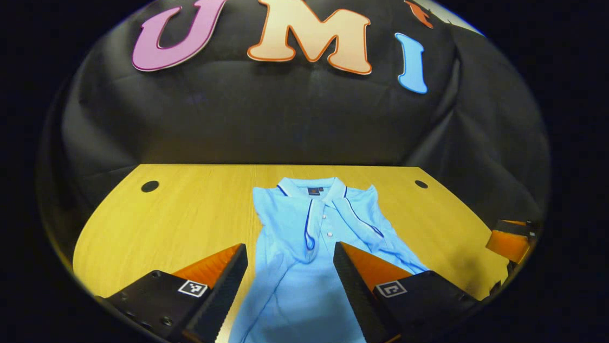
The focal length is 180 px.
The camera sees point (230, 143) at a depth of 0.434m.
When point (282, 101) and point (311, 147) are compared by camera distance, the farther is point (311, 147).
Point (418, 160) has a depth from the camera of 0.659m.
